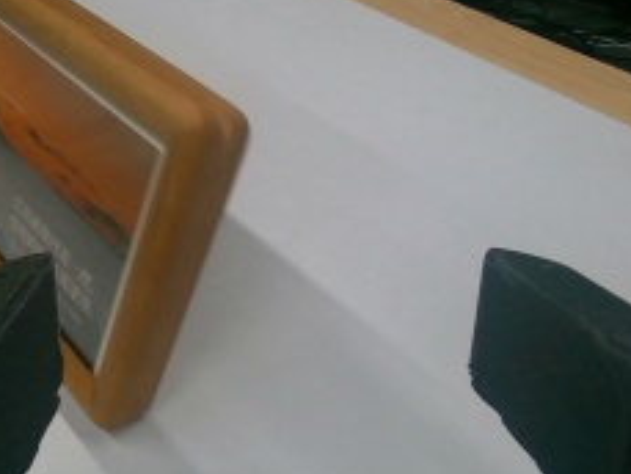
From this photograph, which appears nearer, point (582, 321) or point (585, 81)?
point (582, 321)

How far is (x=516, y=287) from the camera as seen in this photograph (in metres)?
0.09

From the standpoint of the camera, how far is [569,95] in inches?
16.11

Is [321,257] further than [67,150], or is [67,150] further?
[321,257]

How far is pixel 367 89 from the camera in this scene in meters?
0.39

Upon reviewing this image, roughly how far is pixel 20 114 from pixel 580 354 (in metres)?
0.20

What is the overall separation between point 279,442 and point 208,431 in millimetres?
27

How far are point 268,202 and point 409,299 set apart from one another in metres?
0.08

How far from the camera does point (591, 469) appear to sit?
0.08 meters

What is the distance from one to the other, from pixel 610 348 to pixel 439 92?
0.34 m

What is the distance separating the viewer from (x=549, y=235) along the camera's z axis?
31.5cm

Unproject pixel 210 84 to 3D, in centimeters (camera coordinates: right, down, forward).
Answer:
(-6.6, -9.5, 36.9)

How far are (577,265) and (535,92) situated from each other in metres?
0.15

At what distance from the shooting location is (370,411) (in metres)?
0.23

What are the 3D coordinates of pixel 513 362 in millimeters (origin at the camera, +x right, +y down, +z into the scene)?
(28, 18, 91)

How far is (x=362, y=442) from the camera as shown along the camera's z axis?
22.5cm

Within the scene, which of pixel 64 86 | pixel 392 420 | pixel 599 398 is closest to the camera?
pixel 599 398

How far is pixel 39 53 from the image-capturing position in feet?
0.65

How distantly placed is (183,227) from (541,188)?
22.5 centimetres

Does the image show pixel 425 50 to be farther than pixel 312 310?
Yes

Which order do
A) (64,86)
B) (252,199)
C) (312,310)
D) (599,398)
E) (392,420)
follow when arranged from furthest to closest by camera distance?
(252,199)
(312,310)
(392,420)
(64,86)
(599,398)

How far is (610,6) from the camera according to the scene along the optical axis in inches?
74.95

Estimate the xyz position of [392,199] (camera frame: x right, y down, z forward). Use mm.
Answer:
(38, -19, 318)
